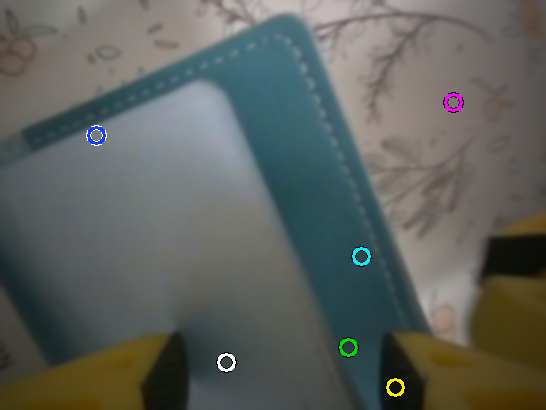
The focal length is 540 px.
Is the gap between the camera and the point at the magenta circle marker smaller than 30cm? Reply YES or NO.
YES
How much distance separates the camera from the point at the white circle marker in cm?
9.9
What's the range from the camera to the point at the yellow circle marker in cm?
8.5
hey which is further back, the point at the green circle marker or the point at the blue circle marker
point at the green circle marker
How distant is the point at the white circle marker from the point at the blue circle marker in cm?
4.6
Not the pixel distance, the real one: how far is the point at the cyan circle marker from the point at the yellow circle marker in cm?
2.7
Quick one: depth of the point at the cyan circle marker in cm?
10.5
